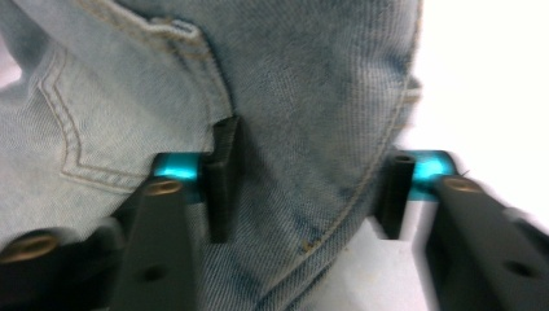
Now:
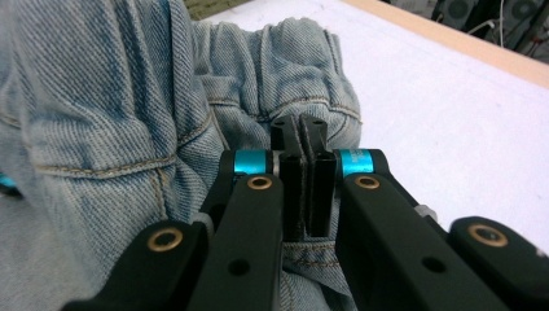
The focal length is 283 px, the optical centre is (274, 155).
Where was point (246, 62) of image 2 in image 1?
out of view
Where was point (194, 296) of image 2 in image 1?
on the gripper
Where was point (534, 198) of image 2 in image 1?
out of view
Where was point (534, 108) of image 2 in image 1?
out of view
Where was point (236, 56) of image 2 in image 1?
out of view
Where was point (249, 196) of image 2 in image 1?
on the gripper
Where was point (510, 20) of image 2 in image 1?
out of view
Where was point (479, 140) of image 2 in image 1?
out of view
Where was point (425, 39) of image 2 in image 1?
out of view
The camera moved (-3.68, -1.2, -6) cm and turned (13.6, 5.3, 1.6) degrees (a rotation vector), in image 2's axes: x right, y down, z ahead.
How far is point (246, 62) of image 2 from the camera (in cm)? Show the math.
Same point in image 1: out of view, so can't triangulate
Depth ≈ 16.7 cm
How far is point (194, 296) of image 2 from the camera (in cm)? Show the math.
Same point in image 1: it moves with the camera, so can't triangulate
Depth ≈ 4.5 cm
